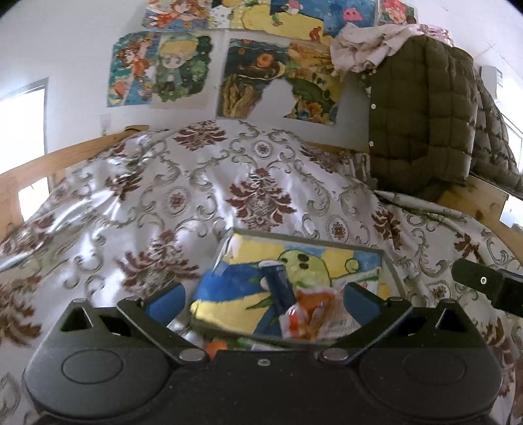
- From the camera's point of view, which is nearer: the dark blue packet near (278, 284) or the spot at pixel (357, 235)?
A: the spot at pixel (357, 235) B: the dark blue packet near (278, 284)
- B
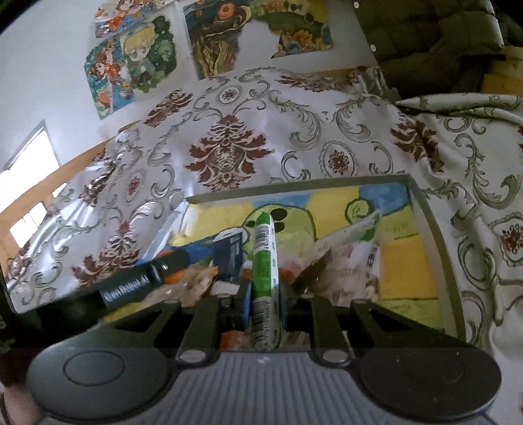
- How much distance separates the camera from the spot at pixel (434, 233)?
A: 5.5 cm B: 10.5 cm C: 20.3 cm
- C
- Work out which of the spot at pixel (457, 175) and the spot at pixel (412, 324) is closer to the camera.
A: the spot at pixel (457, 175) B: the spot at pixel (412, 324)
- B
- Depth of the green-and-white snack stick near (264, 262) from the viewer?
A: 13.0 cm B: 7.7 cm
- A
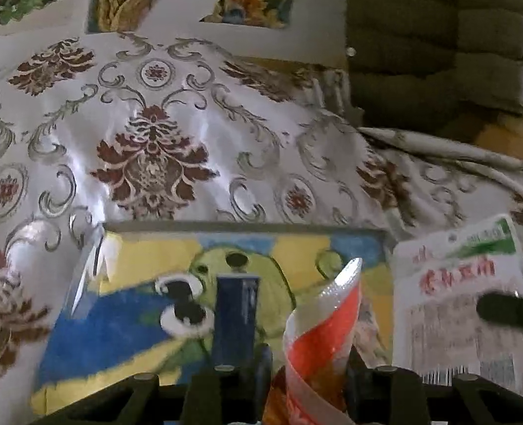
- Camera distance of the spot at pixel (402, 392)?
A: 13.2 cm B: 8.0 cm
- B
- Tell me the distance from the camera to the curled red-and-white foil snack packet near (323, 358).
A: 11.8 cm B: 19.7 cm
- A
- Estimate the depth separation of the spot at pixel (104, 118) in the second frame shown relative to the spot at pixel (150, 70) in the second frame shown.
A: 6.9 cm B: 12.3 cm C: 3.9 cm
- B
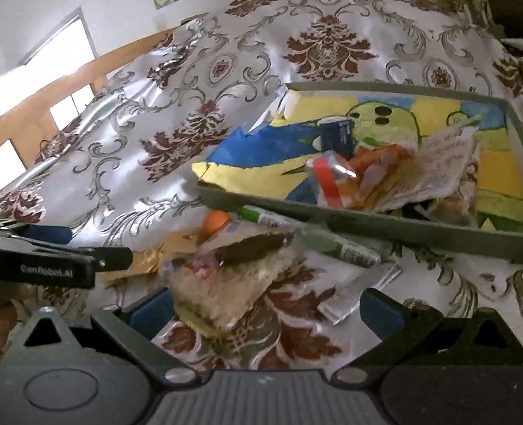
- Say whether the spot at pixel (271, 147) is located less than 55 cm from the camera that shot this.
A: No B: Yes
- B
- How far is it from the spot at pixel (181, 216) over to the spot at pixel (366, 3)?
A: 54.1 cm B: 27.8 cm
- A
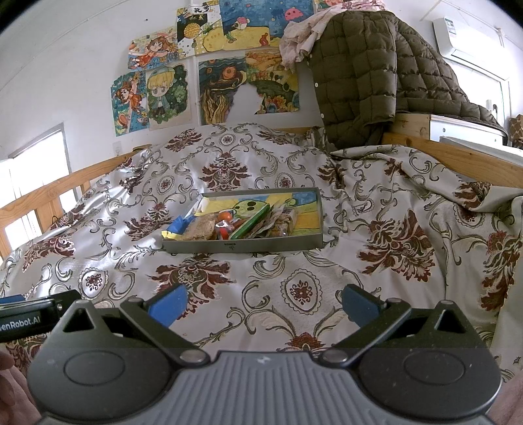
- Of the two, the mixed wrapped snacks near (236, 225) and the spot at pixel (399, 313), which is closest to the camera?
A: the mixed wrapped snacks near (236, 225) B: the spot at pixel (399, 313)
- B
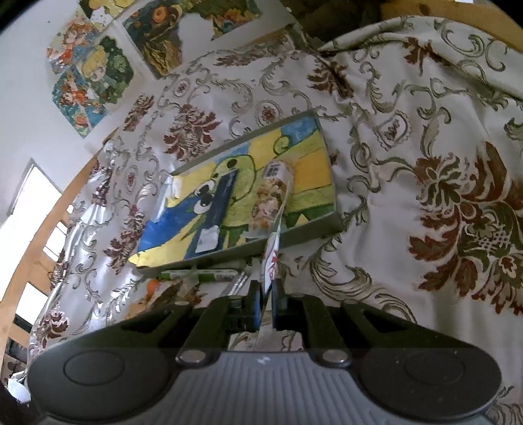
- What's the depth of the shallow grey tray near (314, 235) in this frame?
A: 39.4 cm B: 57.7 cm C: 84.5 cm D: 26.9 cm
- D
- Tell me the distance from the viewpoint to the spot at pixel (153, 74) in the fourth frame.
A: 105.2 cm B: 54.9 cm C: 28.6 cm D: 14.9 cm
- B
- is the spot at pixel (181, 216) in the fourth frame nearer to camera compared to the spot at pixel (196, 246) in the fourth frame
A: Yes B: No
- B
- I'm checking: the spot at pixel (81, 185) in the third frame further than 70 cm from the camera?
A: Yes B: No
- B
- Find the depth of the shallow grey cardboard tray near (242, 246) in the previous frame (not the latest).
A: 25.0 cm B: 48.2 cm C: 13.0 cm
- B
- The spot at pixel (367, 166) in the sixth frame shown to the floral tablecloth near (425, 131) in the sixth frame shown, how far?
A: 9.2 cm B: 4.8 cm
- A
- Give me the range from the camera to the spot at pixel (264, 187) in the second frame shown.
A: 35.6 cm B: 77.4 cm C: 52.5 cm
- A
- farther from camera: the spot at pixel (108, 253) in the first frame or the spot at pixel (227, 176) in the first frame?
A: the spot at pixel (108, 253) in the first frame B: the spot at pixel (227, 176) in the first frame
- B
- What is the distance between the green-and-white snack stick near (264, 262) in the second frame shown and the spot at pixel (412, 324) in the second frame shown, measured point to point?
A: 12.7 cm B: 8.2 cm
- B
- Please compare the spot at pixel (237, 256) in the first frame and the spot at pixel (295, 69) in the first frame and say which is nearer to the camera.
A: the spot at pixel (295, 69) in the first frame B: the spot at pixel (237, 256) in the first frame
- B
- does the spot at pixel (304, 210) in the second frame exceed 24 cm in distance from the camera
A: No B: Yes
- B
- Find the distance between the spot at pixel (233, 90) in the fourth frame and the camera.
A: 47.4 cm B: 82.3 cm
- A
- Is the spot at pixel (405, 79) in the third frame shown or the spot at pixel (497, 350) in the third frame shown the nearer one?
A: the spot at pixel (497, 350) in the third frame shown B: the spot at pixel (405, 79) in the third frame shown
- A
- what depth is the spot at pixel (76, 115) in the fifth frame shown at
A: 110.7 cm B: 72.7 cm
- A
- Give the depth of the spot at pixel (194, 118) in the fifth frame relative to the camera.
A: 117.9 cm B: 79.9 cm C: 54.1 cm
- A
